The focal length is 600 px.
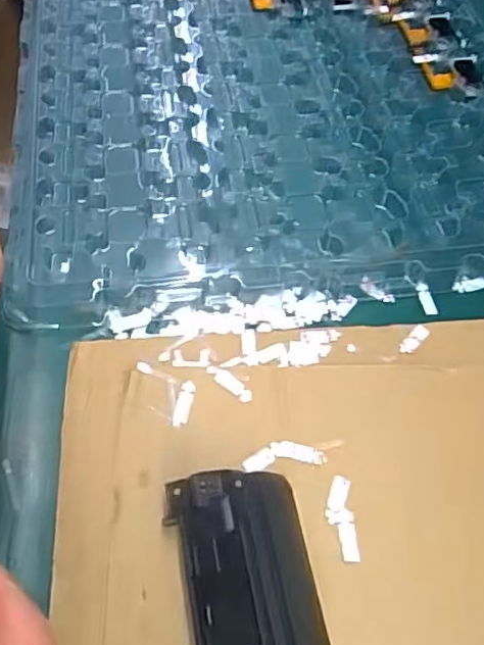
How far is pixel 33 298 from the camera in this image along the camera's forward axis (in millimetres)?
267

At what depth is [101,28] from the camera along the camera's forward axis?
361 mm

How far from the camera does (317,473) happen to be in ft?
0.815

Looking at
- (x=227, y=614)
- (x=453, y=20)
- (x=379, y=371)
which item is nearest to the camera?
(x=227, y=614)

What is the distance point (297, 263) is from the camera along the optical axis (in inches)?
11.48

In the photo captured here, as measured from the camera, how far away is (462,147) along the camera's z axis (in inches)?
13.30

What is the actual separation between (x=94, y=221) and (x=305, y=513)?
164 millimetres

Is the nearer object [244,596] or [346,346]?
[244,596]

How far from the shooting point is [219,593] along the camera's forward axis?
0.687ft

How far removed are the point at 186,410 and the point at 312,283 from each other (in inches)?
3.46

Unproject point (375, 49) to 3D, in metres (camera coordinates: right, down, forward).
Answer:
(0.086, -0.176, 0.370)

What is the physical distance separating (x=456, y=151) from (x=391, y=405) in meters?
0.159

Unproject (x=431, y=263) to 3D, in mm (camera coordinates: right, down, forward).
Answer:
(90, -30, 294)

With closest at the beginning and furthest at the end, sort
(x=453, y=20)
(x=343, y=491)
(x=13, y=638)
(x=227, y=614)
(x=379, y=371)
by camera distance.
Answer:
(x=13, y=638)
(x=227, y=614)
(x=343, y=491)
(x=379, y=371)
(x=453, y=20)

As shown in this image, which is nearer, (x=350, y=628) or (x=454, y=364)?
(x=350, y=628)

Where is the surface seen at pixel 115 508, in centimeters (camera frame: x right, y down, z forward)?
(-4.8, 6.8, 23.7)

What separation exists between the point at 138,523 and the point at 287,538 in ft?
0.180

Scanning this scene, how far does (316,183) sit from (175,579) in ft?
0.652

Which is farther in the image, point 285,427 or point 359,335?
point 359,335

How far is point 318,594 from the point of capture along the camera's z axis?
227mm

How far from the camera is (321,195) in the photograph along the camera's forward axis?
0.316 m

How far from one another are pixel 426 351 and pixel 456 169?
0.378 ft

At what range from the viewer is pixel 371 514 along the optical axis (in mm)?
245
